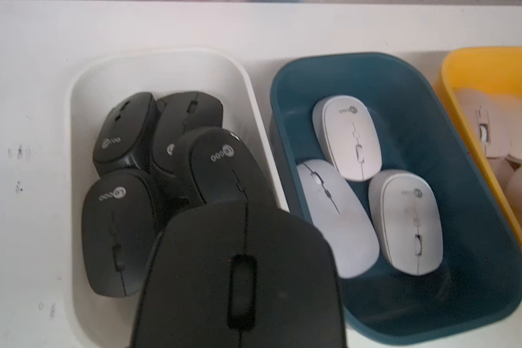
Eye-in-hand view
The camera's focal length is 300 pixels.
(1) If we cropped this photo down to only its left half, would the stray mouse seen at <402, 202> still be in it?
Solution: No.
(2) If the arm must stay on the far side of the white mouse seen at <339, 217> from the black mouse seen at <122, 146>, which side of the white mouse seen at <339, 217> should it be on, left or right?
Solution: Right.
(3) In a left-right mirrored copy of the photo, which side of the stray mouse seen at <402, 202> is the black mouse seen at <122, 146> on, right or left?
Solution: Right.
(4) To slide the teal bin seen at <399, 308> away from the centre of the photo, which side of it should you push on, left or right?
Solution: Left.
